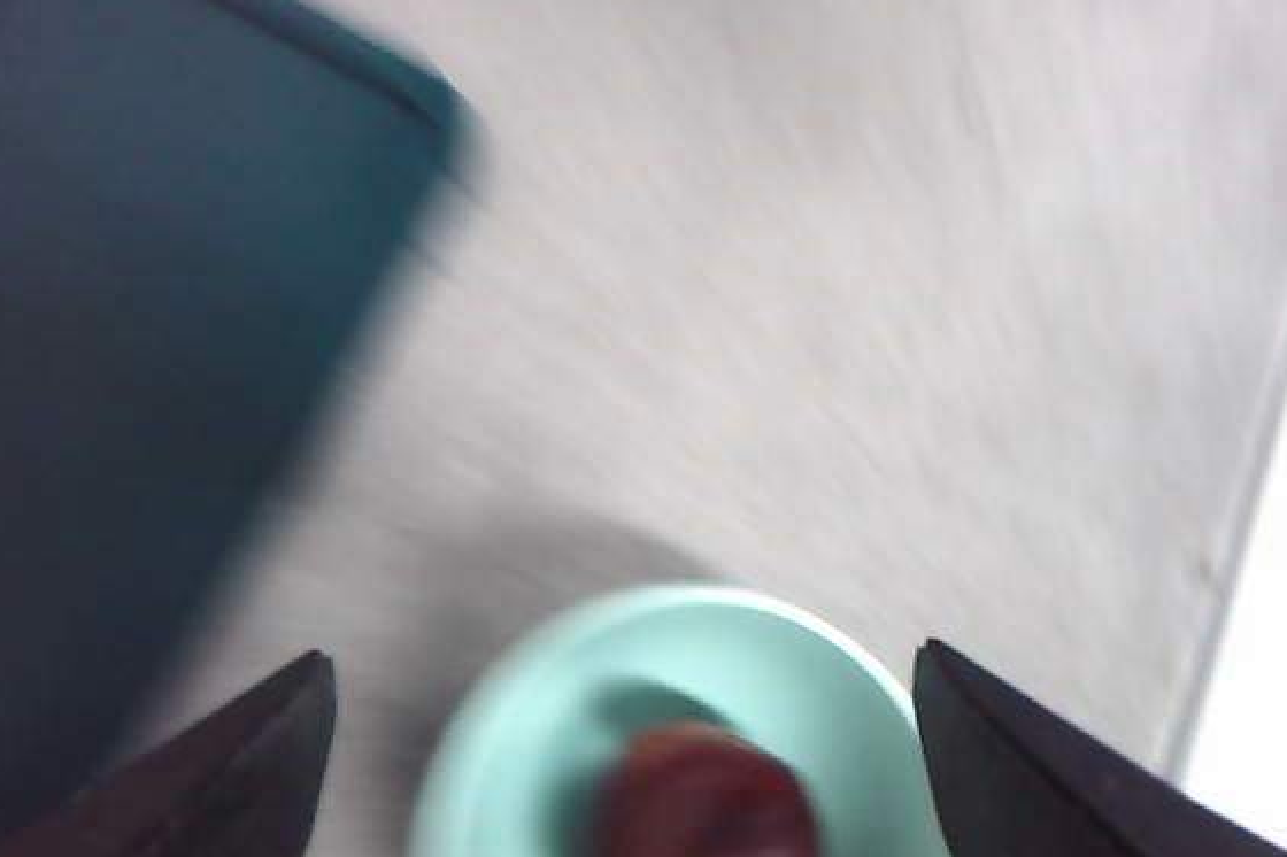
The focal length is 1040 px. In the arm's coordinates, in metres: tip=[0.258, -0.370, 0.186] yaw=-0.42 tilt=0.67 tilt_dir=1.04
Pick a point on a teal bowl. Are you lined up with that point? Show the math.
Teal bowl: at (640, 658)
Going straight down, the gripper lands at: (585, 721)
Error right in the image ≈ 0.013 m
Error up in the image ≈ 0.015 m
Image right, in the arm's axes = (cos(yaw), sin(yaw)) = (cos(-0.42), sin(-0.42)) = (0.913, -0.408)
Image up, in the arm's axes = (-sin(yaw), cos(yaw)) = (0.408, 0.913)
Move = error right · image right + error up · image up = 0.013 · (0.913, -0.408) + 0.015 · (0.408, 0.913) = (0.018, 0.008) m
New position = tip + move = (0.258, -0.370) + (0.018, 0.008) = (0.276, -0.362) m
Distance to move = √(0.018² + 0.008²) = 0.01970 m
Lined up (within 0.02 m)? 0.01970 < 0.02, so yes
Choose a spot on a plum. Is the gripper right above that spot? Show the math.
Plum: at (706, 842)
Going straight down, the gripper lands at: (585, 721)
Error right in the image ≈ 0.024 m
Error up in the image ≈ -0.027 m
Image right, in the arm's axes = (cos(yaw), sin(yaw)) = (cos(-0.42), sin(-0.42)) = (0.913, -0.408)
Image up, in the arm's axes = (-sin(yaw), cos(yaw)) = (0.408, 0.913)
Move = error right · image right + error up · image up = 0.024 · (0.913, -0.408) + (-0.027) · (0.408, 0.913) = (0.011, -0.034) m
New position = tip + move = (0.258, -0.370) + (0.011, -0.034) = (0.269, -0.404) m
Distance to move = √(0.011² + (-0.034)²) = 0.036 m
Lined up (within 0.02 m)? 0.036 ≥ 0.02, so no
